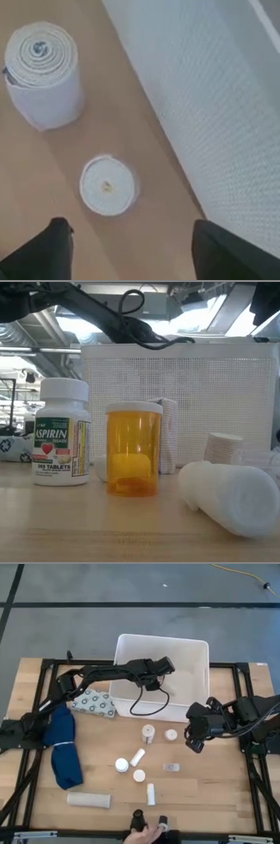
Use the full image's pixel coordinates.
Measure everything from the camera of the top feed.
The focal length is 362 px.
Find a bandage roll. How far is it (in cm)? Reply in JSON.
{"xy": [42, 73], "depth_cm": 24.8}
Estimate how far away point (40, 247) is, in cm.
8.5
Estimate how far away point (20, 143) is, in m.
0.34
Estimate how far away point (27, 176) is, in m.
0.34
